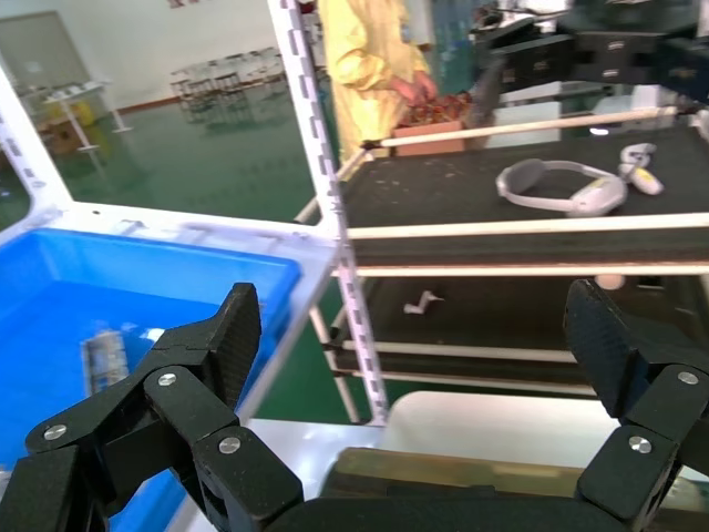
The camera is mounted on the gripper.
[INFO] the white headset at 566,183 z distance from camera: 120.4 cm
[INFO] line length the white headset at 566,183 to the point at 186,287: 100.1 cm
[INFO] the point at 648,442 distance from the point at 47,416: 50.3 cm
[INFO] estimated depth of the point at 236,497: 7.6 cm
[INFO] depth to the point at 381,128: 179.2 cm
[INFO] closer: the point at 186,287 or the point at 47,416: the point at 47,416
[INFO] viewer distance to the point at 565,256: 102.4 cm
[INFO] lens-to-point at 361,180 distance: 159.0 cm
